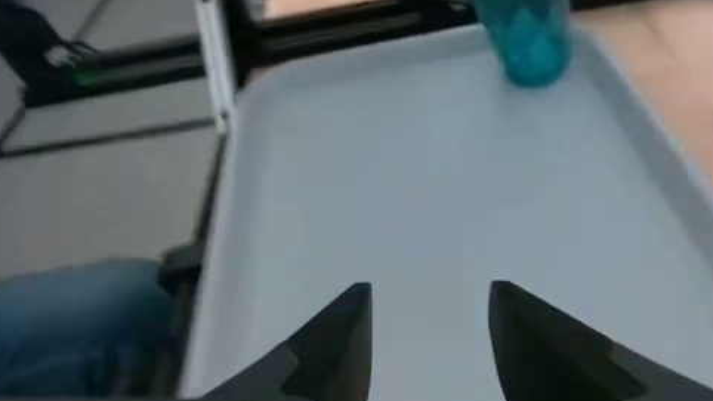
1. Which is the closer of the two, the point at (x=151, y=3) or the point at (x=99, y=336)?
Looking at the point at (x=151, y=3) and the point at (x=99, y=336), the camera sits closer to the point at (x=99, y=336).
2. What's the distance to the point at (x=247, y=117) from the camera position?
The point at (x=247, y=117) has a depth from the camera of 48.0 centimeters.
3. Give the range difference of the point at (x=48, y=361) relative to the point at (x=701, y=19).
Behind the point at (x=701, y=19), at a greater camera distance, sits the point at (x=48, y=361), by 12.3 centimeters.
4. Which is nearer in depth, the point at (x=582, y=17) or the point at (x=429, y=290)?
Measured from the camera, the closer of the point at (x=582, y=17) and the point at (x=429, y=290) is the point at (x=429, y=290).
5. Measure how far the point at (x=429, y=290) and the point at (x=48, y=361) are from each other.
distance from the point at (x=429, y=290) to the point at (x=48, y=361) is roughly 50.1 centimeters
